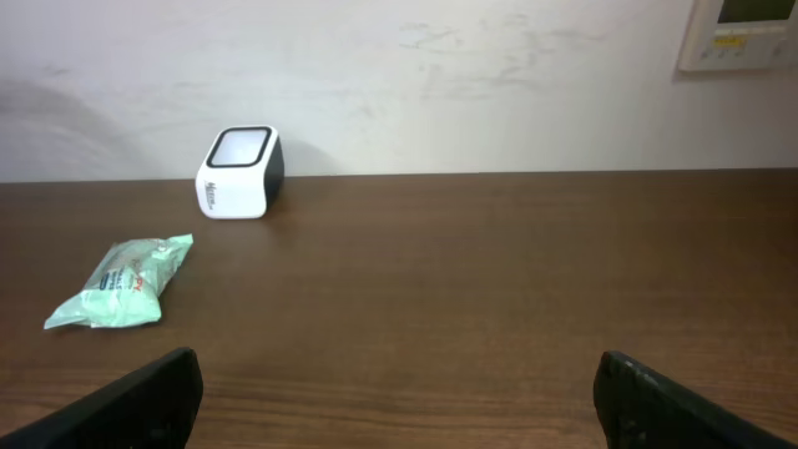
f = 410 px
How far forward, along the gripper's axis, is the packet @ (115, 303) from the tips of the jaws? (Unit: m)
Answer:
0.21 meters
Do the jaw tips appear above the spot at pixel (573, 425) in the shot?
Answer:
yes
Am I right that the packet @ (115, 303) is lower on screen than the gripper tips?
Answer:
no
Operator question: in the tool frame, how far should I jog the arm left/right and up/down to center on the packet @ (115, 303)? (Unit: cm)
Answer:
left by 24 centimeters; down by 13 centimeters
